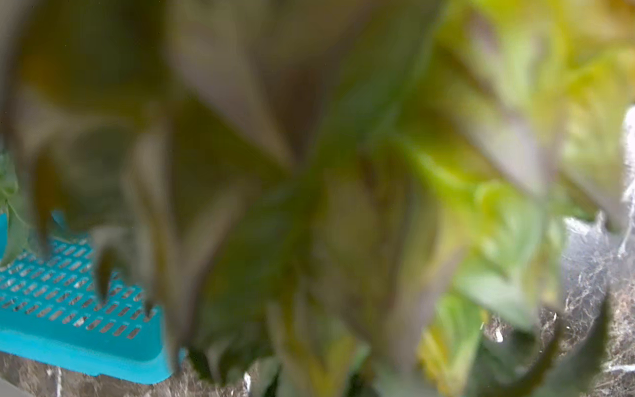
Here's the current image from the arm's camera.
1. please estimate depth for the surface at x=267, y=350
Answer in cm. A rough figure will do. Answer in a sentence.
Relative to the camera, the surface at x=267, y=350 sits at a depth of 5 cm.
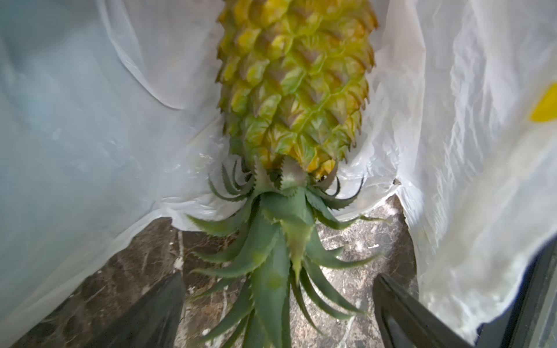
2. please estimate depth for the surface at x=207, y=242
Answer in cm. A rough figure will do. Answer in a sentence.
Relative to the camera, the surface at x=207, y=242 sits at a depth of 16 cm.
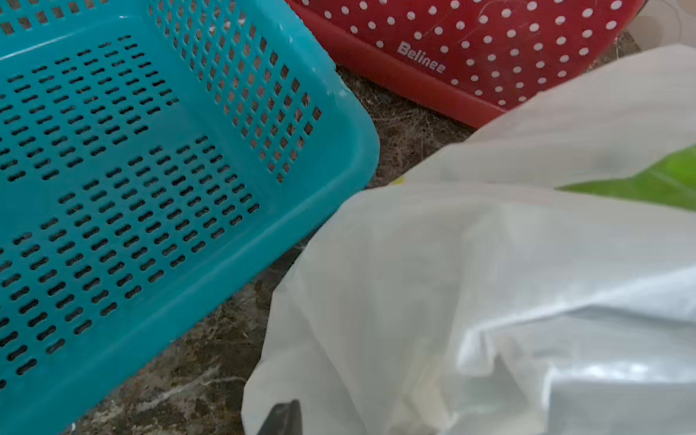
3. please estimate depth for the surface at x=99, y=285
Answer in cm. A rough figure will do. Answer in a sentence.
Relative to the camera, the surface at x=99, y=285 sits at a depth of 25 cm.
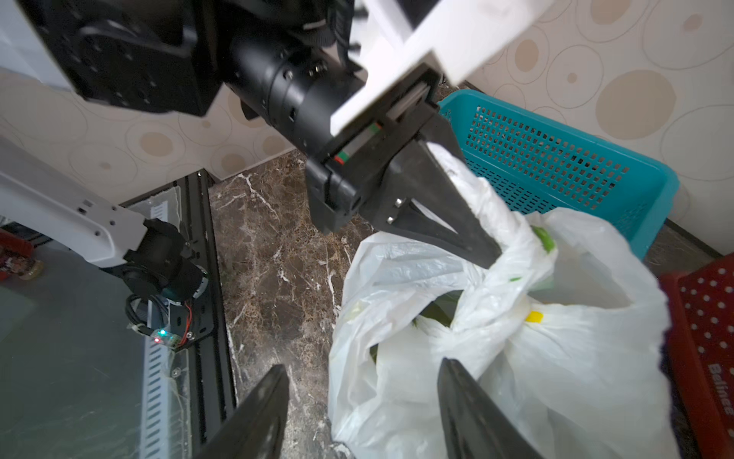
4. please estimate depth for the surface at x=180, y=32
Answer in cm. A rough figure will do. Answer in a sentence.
Relative to the camera, the surface at x=180, y=32 sits at a depth of 13 cm.
